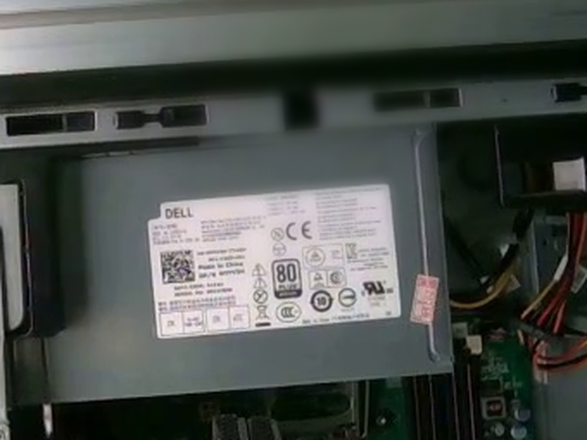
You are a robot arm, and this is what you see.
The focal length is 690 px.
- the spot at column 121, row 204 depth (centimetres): 21
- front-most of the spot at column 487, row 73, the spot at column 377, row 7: spot at column 487, row 73
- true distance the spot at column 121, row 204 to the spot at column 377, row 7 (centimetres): 23
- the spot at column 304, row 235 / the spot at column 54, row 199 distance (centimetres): 8
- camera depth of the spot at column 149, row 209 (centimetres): 21
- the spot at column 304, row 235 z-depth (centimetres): 22
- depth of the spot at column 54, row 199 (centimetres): 20
